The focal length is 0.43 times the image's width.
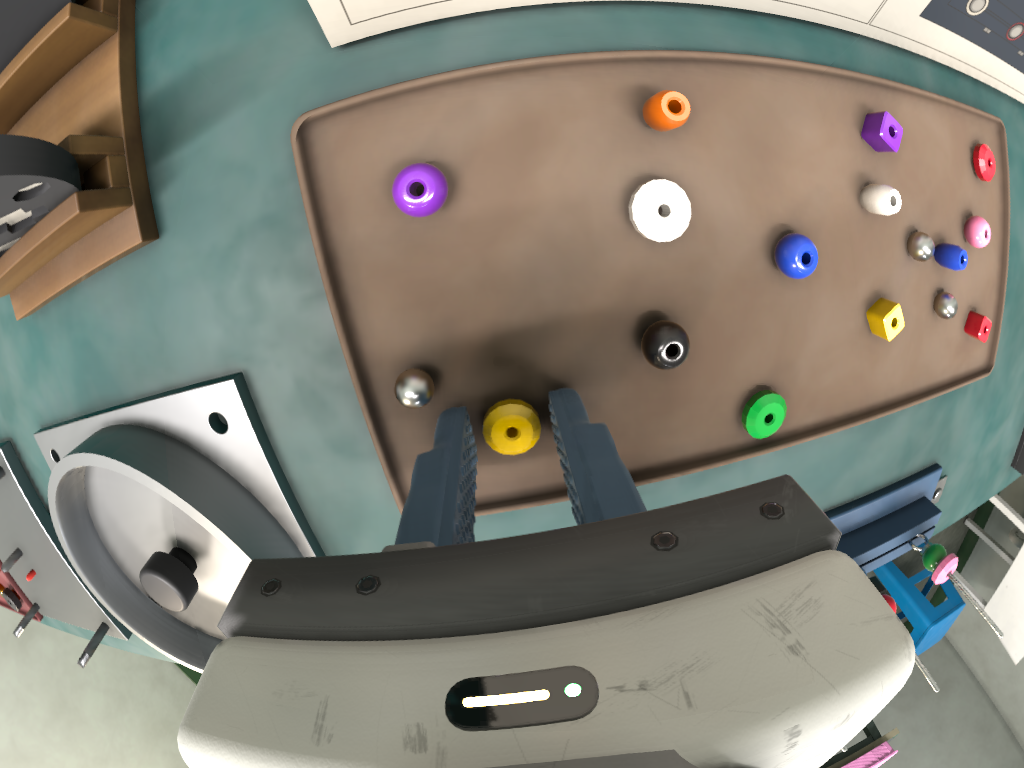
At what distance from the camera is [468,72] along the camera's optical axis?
0.365ft

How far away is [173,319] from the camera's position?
14.5 cm

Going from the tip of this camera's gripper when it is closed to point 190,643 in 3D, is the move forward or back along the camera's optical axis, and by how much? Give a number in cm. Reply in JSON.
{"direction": "forward", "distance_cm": 3.7}

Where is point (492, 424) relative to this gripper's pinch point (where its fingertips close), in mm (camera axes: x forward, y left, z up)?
(-8, 7, 0)

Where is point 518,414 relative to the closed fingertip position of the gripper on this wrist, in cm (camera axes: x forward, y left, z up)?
(-1.0, -0.2, 0.3)

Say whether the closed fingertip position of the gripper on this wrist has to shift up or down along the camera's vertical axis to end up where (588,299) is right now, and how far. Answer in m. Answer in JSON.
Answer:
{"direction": "up", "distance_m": 0.043}

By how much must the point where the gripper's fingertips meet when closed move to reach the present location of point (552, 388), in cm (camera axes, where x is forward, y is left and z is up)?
(-0.3, -1.5, 1.2)

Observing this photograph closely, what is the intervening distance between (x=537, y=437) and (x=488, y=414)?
20mm

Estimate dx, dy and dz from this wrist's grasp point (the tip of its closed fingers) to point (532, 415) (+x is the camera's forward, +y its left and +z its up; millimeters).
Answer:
(-7, -7, 3)

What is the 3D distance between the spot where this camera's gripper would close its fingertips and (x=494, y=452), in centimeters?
1.5

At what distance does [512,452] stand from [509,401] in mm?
19

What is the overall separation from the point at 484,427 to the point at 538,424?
0.019m

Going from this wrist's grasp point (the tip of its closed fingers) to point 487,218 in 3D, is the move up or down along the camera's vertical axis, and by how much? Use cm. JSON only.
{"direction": "up", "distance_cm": 6.7}

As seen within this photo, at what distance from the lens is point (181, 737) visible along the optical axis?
37 millimetres

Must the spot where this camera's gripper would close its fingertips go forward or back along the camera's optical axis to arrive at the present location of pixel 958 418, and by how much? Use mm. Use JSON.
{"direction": "forward", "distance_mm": 24}

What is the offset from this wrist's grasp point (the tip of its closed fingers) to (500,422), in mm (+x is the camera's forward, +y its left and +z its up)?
(-9, 4, 1)

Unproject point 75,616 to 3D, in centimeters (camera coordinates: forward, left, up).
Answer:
(21.5, 38.7, -20.6)

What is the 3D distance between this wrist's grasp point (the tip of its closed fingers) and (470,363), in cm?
2.7

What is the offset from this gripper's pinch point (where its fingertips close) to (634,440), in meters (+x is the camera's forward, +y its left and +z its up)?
(0.007, -0.049, -0.008)

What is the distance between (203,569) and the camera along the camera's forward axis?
18.9cm
